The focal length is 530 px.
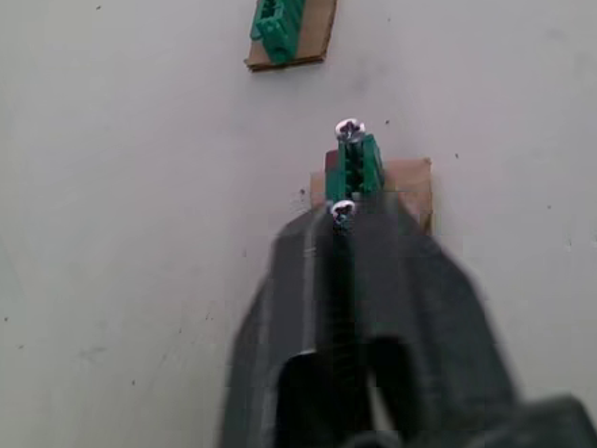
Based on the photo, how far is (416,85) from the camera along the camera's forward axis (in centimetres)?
13.9

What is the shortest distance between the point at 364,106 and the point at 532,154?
0.142 feet

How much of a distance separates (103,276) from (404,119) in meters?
0.08

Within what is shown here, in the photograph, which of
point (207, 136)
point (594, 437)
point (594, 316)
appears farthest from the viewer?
point (207, 136)

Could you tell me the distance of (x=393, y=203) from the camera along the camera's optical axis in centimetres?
9.3

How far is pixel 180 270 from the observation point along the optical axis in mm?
125

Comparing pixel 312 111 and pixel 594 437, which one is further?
pixel 312 111

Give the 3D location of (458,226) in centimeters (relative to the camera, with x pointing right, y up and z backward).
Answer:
(3.5, -0.1, -11.5)

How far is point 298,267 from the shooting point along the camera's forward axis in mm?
79

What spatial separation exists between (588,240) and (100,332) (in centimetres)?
10.7

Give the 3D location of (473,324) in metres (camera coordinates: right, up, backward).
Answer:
(0.022, -0.013, -0.067)

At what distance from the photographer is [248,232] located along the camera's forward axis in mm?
126

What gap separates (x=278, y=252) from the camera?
3.54 inches

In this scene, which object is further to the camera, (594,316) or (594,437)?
(594,316)

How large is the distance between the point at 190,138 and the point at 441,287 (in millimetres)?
93

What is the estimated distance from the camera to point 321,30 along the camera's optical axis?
0.501 feet

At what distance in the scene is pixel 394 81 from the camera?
5.56 inches

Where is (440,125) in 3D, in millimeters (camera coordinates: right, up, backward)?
(35, 25, -131)

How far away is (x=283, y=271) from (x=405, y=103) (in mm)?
74

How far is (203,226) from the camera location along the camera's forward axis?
13.0 centimetres

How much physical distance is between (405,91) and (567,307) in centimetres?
6.7

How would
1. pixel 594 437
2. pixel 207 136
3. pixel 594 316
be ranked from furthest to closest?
1. pixel 207 136
2. pixel 594 316
3. pixel 594 437

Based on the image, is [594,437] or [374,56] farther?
[374,56]
